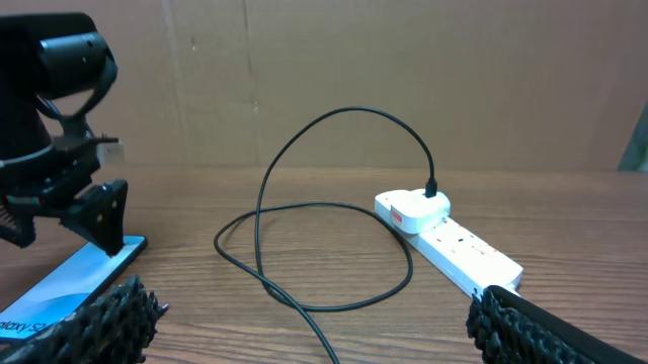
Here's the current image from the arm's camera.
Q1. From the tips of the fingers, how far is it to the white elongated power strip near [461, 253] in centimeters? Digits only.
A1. 30.2

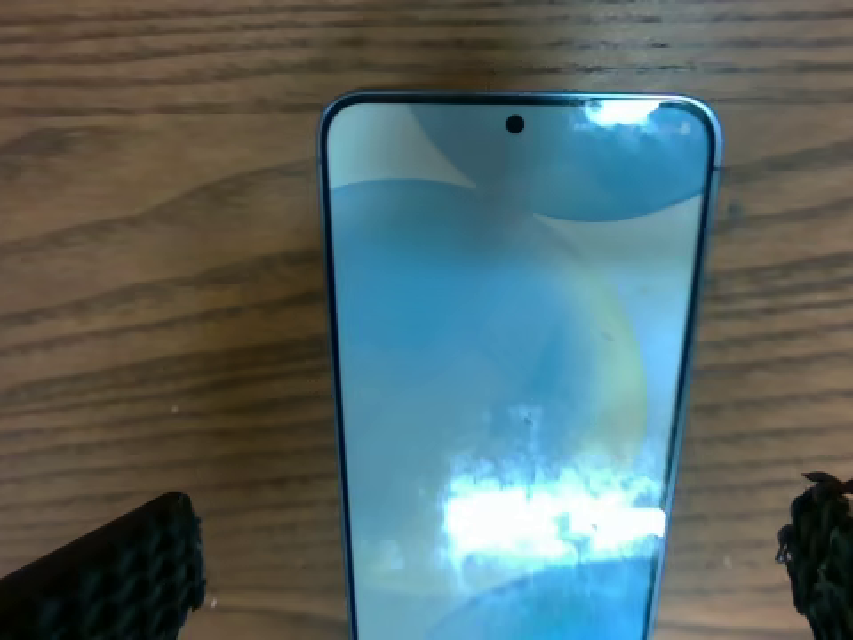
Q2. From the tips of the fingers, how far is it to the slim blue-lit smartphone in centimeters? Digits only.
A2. 3.7

